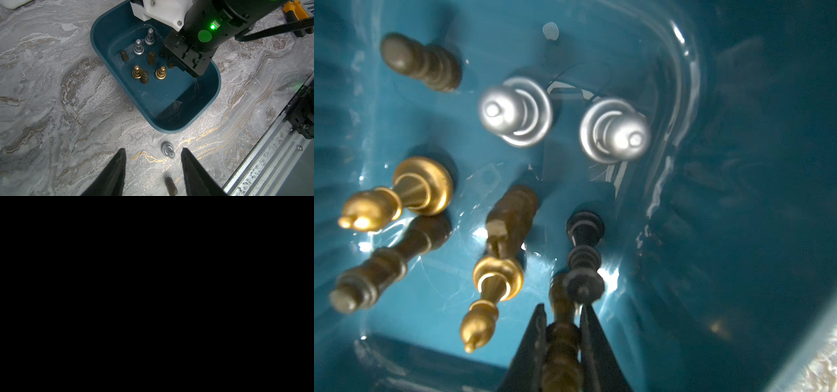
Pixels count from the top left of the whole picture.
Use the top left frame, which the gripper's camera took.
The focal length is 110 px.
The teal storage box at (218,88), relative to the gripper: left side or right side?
right
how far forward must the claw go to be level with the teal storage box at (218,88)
roughly 0.119 m
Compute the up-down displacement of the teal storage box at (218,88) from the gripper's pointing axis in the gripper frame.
up by 0.004 m
